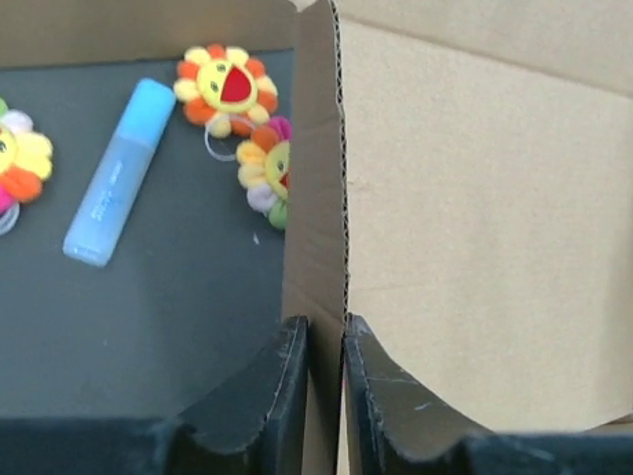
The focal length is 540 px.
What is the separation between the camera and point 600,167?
0.273 metres

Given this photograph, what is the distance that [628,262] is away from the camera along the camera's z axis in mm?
297

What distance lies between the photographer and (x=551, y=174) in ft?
0.823

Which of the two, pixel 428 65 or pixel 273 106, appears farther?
pixel 273 106

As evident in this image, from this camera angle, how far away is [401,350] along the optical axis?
20.6 centimetres

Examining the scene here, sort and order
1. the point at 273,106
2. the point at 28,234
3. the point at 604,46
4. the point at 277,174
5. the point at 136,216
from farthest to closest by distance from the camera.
the point at 273,106, the point at 277,174, the point at 136,216, the point at 28,234, the point at 604,46

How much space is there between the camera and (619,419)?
31.6cm

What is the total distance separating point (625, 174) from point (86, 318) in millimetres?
291

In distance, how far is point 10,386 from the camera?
0.781ft

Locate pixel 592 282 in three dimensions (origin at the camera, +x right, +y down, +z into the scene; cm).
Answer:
(14.5, 2.4, 27.9)

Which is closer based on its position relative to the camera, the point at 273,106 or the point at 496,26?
the point at 496,26

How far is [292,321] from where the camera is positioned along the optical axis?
0.449 feet

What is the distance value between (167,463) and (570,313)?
0.897 ft

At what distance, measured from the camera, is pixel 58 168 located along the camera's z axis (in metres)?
0.290

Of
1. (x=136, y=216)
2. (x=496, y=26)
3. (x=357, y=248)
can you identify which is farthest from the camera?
(x=136, y=216)

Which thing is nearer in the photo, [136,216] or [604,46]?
[604,46]

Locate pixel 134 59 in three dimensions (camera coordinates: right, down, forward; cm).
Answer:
(-11.4, -11.1, 34.0)

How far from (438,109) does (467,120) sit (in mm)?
16

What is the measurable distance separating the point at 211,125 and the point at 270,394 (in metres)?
0.268

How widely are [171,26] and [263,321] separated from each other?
18.7cm

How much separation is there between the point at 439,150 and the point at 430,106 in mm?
17

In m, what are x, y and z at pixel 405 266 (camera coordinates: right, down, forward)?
(0.034, 0.011, 0.205)

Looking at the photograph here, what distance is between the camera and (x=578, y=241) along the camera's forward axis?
0.268m
